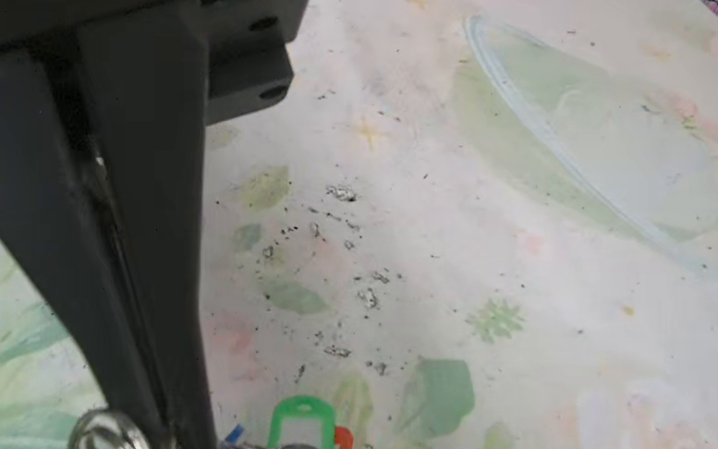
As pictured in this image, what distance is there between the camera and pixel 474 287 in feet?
1.147

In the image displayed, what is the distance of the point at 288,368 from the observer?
0.924ft

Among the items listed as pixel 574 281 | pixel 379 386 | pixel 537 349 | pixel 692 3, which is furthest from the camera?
pixel 692 3

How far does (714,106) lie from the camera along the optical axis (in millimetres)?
562

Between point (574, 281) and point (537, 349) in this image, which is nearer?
point (537, 349)

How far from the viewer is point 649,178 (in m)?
0.467

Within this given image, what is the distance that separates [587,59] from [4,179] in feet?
1.765

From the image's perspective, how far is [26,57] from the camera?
3.53 inches

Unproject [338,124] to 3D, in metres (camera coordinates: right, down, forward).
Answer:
(-0.017, -0.059, 0.406)

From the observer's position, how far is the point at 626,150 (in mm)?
483

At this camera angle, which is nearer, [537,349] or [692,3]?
[537,349]

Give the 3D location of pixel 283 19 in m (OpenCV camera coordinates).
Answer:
(-0.018, -0.042, 0.136)

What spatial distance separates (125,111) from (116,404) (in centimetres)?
4.7

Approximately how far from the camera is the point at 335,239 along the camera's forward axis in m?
0.341

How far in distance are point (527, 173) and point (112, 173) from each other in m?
0.366

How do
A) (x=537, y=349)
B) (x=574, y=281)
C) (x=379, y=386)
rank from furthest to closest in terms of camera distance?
(x=574, y=281)
(x=537, y=349)
(x=379, y=386)

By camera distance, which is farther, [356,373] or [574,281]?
[574,281]

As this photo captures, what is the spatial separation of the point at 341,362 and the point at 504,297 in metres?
0.106

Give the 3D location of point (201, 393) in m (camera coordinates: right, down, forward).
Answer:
(-0.029, 0.028, 0.107)

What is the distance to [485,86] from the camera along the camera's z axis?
485 mm

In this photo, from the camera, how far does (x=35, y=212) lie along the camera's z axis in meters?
0.092

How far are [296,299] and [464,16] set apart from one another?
0.333m

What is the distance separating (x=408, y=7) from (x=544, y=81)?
0.398ft
